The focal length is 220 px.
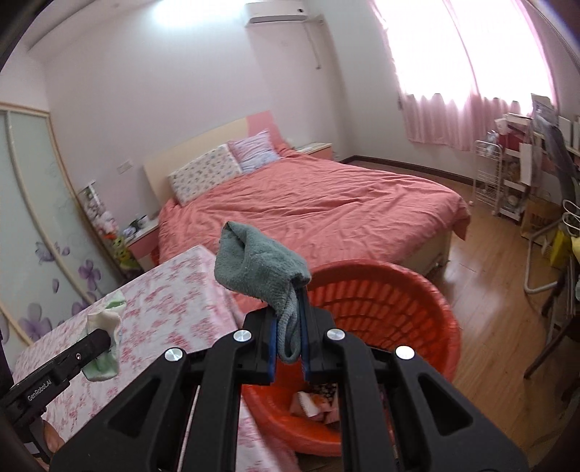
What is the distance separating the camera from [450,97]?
1330mm

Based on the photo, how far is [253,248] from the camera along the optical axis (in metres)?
0.114

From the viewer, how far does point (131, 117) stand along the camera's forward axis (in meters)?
1.589

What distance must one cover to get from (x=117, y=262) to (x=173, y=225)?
1.121 m

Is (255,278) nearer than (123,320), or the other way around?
(255,278)

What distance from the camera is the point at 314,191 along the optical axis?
1280mm

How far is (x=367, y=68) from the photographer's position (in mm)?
1950

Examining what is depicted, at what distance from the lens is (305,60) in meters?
2.163

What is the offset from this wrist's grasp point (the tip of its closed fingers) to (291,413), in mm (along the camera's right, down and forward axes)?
(2, 211, 114)

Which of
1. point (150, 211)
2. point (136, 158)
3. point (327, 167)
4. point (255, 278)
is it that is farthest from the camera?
point (150, 211)

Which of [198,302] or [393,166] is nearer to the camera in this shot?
[198,302]

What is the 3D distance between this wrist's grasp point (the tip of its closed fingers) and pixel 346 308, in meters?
0.284

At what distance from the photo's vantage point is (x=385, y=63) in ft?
5.644

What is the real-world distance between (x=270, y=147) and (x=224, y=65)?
112.1 centimetres

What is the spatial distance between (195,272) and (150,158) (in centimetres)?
205.2

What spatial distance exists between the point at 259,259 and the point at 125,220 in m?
2.488

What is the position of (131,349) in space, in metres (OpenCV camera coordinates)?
(-0.276, 0.196, 0.281)

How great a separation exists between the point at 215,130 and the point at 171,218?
40.50 inches

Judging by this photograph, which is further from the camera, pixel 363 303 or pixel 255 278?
pixel 363 303

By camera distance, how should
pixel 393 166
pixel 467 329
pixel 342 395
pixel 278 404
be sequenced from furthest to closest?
pixel 393 166, pixel 467 329, pixel 278 404, pixel 342 395

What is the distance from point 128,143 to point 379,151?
2910 mm

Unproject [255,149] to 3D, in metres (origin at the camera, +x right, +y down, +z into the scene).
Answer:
(-0.341, -0.878, 2.125)

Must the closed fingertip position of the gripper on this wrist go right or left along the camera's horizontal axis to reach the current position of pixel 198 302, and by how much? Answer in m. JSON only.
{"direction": "left", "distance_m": 0.156}

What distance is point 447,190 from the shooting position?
2.857 ft

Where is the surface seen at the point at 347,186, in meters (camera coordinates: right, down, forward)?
(0.320, -0.276, 1.186)

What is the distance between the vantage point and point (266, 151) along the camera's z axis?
2.145m

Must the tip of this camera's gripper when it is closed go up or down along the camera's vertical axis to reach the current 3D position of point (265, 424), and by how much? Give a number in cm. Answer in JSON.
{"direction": "down", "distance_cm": 15.6}
